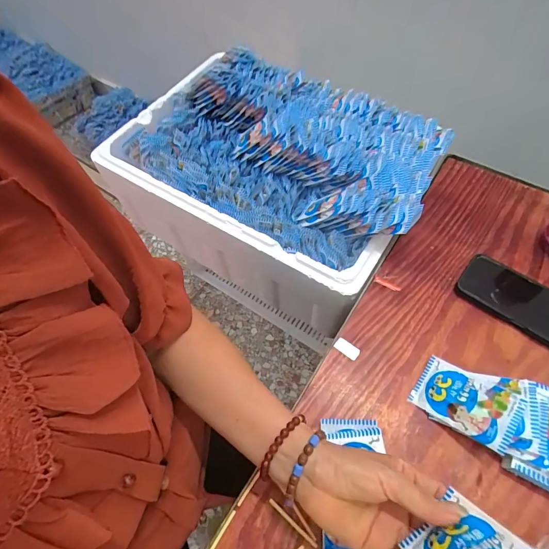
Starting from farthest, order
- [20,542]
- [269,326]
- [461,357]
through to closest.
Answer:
[269,326] > [461,357] > [20,542]

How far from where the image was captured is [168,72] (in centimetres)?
104.7

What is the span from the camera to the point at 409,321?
18.01 inches

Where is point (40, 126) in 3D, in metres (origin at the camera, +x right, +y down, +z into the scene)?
(-0.130, -0.082, 0.183)

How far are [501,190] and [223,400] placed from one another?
0.579 metres

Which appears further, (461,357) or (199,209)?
(199,209)

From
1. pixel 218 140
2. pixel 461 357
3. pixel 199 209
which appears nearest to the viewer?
pixel 461 357

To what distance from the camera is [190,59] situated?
94.6cm

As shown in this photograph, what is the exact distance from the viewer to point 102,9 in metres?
0.970

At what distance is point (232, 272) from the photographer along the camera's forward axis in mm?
667

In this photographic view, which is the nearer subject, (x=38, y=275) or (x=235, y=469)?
(x=38, y=275)

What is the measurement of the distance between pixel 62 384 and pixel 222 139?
1.997 ft

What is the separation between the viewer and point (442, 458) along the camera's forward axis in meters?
0.373

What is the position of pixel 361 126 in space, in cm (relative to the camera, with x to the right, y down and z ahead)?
(15.9, -27.1, 60.4)

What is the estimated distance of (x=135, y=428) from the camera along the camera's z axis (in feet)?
0.738

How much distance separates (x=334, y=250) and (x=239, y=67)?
1.537 feet

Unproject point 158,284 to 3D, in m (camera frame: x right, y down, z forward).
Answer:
(-0.109, 0.009, 0.312)

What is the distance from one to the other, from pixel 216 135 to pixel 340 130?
0.265 meters

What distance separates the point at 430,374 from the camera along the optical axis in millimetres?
410

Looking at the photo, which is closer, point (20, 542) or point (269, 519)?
point (20, 542)

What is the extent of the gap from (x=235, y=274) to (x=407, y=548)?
498mm

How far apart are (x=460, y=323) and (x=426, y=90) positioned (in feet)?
1.393

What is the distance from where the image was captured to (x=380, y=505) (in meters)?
0.289
